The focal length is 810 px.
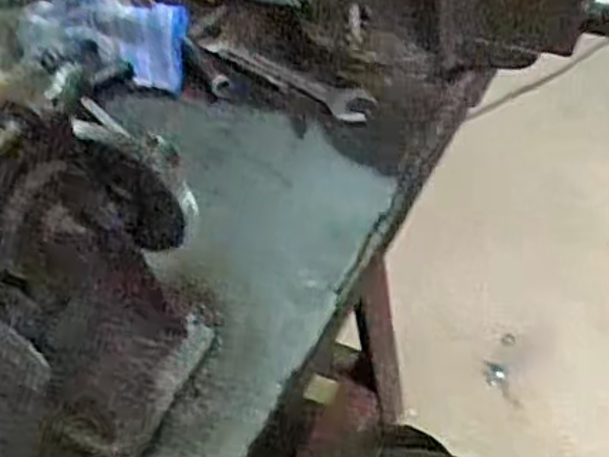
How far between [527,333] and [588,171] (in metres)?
0.315

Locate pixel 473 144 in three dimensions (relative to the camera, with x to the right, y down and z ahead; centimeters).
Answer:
(26.5, -13.2, 124.6)

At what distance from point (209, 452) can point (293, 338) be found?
7.5 centimetres

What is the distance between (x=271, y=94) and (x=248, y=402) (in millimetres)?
258

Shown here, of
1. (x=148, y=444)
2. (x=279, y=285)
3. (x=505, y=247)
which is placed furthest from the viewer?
(x=505, y=247)

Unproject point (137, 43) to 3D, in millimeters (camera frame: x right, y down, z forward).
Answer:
(-126, -143, 641)

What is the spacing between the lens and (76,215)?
40.4 centimetres

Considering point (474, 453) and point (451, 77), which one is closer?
point (451, 77)

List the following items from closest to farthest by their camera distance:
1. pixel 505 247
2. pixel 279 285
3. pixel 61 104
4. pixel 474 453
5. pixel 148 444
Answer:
pixel 61 104, pixel 148 444, pixel 279 285, pixel 474 453, pixel 505 247

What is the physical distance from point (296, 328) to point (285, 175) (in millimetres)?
123

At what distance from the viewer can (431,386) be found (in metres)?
1.072

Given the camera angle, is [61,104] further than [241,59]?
No

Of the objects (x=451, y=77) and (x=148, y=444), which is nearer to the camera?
(x=148, y=444)

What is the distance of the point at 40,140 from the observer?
370 millimetres

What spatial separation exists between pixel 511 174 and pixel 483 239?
5.30 inches

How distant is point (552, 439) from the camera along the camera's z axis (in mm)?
1028

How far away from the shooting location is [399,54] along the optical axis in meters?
0.616

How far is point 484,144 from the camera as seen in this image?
1249 millimetres

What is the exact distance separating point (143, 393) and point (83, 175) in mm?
124

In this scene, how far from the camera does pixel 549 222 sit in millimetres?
1226

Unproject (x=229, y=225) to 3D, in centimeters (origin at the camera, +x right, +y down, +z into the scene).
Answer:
(-4.5, -0.2, 52.4)

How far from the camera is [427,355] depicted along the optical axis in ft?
3.598

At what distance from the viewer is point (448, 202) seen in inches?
46.15
